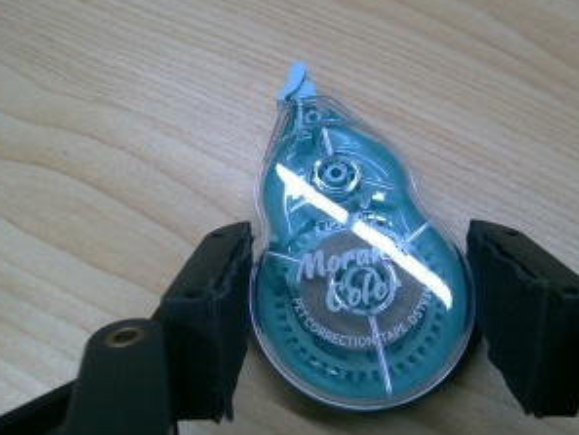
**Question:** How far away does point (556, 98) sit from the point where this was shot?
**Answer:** 13.0 centimeters

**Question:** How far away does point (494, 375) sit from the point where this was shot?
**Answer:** 9.9 centimeters

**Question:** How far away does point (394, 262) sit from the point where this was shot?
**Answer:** 8.0 centimeters

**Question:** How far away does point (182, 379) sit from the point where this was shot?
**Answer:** 7.0 centimeters

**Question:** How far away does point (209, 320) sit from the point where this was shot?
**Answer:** 6.7 centimeters

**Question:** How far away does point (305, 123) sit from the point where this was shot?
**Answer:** 9.6 centimeters

